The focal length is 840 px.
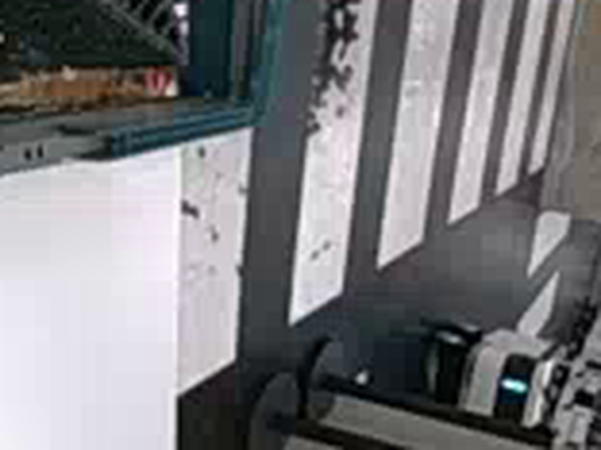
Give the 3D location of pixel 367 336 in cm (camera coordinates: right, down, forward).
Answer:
(28.3, 46.4, 348.8)

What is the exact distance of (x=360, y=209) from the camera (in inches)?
122.26

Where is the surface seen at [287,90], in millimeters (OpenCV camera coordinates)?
(-24, -371, 2440)

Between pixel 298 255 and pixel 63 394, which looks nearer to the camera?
pixel 63 394

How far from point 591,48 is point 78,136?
6.835 metres

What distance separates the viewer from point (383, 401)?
3004mm

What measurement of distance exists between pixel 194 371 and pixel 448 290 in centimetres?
251.0

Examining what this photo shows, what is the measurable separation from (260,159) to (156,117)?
2.003m

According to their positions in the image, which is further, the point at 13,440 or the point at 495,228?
the point at 495,228

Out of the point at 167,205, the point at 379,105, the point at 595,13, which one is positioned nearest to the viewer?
the point at 167,205

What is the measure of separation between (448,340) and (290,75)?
7.771 feet

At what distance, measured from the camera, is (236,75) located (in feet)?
1.446

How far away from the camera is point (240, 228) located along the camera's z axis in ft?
7.777

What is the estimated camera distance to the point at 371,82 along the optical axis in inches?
116.29

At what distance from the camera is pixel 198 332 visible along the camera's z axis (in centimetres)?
227.8

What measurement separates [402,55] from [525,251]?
375.9 centimetres

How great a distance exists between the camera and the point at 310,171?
2677 mm

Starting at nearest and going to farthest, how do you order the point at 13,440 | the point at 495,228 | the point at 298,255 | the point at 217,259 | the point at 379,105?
1. the point at 13,440
2. the point at 217,259
3. the point at 298,255
4. the point at 379,105
5. the point at 495,228

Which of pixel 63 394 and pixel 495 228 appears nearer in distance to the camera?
pixel 63 394

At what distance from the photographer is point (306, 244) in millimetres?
2752

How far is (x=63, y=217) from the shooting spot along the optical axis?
58.4cm

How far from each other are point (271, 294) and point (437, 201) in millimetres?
1522

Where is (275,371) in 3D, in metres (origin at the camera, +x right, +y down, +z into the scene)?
(-0.073, 0.477, 2.769)
